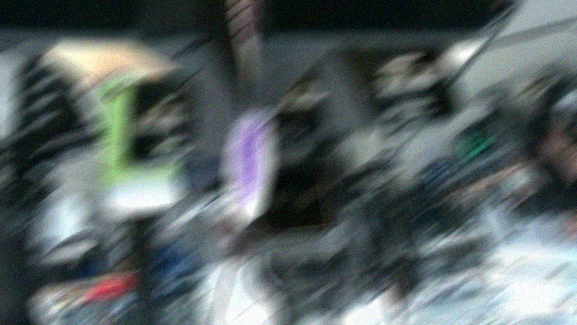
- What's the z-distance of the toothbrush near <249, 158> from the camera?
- 3.8 inches
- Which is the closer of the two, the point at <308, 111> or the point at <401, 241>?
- the point at <308, 111>
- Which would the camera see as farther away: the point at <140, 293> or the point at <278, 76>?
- the point at <140, 293>
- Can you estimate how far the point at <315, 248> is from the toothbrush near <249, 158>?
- 3.6 inches
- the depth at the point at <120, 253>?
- 173.8 inches
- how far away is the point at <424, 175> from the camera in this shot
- 215.7 inches
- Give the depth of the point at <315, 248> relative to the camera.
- 6.6 inches
